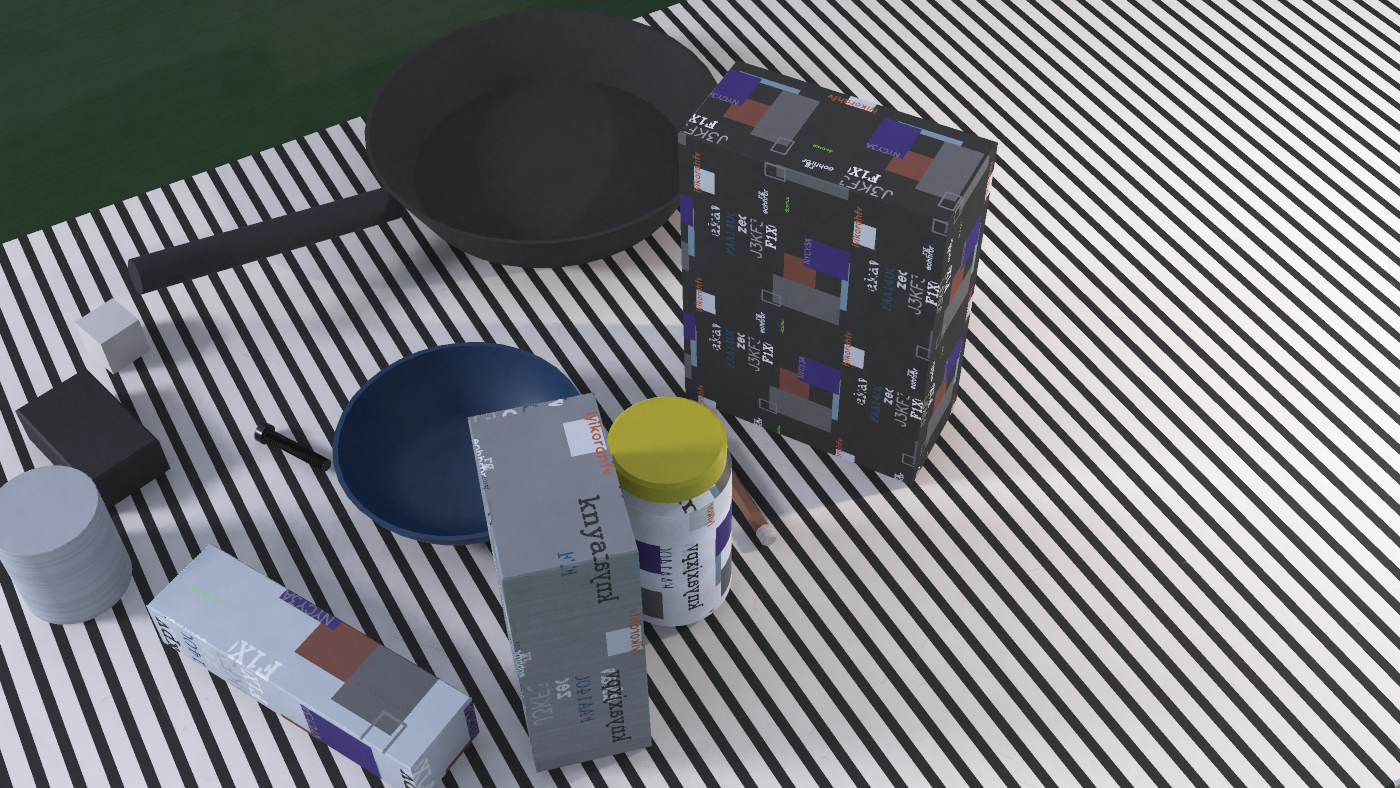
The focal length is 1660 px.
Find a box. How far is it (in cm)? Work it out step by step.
Pixel: (828, 265)
Edge pixels: (681, 227), (969, 318)
Apparent span = √((969 - 681)² + (318 - 227)²) = 302 px
Real span ≈ 16.6 cm
Distance = focal length · real span / apparent span = 1660 · 16.6 / 302 = 91.2 cm
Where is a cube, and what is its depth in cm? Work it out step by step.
Pixel: (112, 336)
Edge pixels: (95, 309), (131, 362)
Apparent span = √((131 - 95)² + (362 - 309)²) = 64 px
Real span ≈ 3.8 cm
Distance = focal length · real span / apparent span = 1660 · 3.8 / 64 = 98.6 cm
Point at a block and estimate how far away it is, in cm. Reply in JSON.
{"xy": [94, 436], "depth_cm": 94.9}
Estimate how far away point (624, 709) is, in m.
0.813
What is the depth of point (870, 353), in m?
0.891
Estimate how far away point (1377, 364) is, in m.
1.012
